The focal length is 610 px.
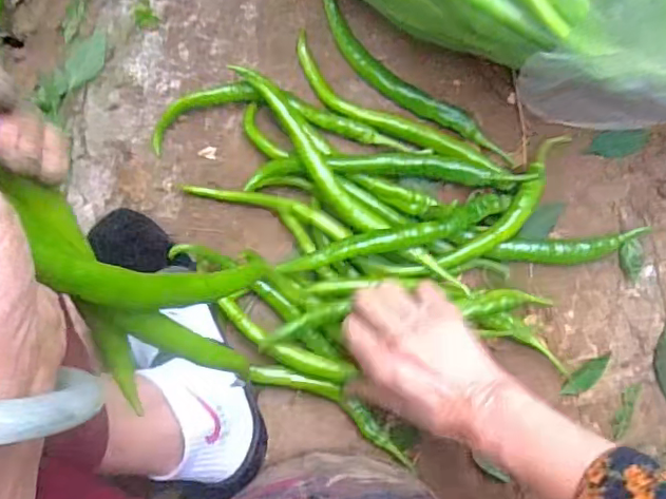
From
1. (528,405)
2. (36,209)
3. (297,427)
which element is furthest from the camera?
(297,427)

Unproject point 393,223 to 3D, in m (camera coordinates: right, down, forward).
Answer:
(0.054, -0.023, 0.541)

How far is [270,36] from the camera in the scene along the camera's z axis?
582mm

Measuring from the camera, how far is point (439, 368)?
43.8cm

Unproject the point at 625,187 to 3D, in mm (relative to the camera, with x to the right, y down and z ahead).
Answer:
(289, -62, 588)

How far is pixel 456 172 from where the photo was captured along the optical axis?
21.51 inches

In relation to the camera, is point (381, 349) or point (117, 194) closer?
point (381, 349)

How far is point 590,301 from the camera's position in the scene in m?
0.57

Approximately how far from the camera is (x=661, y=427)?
0.58 metres

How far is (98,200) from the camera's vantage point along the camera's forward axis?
560 mm

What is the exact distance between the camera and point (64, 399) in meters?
0.20

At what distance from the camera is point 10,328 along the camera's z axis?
18.5cm

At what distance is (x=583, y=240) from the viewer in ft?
1.85

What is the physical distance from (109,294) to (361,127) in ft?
1.17

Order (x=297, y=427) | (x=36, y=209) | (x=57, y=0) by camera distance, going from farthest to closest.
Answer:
(x=57, y=0) > (x=297, y=427) > (x=36, y=209)

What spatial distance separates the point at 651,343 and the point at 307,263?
347mm

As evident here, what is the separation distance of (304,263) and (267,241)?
0.06 meters

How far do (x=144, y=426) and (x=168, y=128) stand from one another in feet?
0.90

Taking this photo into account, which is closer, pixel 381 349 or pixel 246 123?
pixel 381 349

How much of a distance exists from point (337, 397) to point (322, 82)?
28.9cm

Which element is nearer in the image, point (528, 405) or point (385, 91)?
point (528, 405)

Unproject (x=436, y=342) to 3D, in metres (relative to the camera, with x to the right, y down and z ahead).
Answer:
(0.077, 0.069, 0.450)

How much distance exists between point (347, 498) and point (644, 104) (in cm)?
31.8
